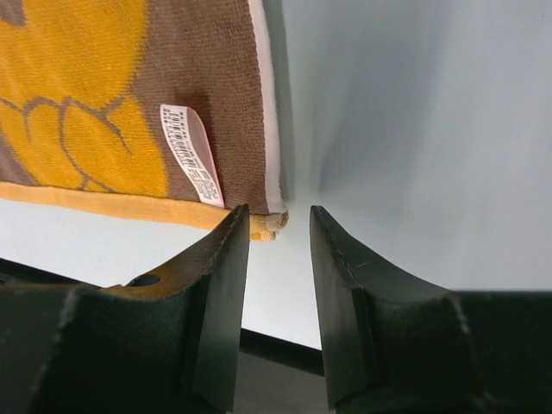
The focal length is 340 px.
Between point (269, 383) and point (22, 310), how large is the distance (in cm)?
25.2

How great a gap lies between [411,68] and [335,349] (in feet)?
0.323

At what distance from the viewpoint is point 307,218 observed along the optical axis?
0.171m

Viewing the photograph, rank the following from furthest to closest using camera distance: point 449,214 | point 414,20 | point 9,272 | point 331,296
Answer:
1. point 9,272
2. point 449,214
3. point 414,20
4. point 331,296

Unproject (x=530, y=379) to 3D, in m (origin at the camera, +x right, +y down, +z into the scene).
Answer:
(0.022, 0.015, 0.029)

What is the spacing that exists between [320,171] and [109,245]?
0.185m

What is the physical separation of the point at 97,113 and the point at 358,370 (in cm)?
16.8

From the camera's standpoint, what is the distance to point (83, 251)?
0.275 m

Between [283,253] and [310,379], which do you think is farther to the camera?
[310,379]

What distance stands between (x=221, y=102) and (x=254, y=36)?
29 millimetres

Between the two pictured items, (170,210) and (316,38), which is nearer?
(316,38)

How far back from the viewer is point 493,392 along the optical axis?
1.12 inches

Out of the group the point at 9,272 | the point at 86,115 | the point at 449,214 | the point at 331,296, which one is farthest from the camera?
the point at 9,272

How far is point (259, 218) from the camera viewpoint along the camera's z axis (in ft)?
0.538

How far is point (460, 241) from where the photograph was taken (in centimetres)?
14.6

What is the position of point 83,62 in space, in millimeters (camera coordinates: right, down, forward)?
(-91, -68, 154)

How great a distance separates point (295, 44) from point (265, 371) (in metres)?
0.219

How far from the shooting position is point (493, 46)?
10.8 cm

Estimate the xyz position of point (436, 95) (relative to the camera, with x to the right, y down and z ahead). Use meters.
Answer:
(0.057, -0.041, 0.121)

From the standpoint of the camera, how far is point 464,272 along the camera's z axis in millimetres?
152

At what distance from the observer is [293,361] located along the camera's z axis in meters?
0.233

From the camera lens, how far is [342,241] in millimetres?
102

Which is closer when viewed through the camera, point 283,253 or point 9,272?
point 283,253
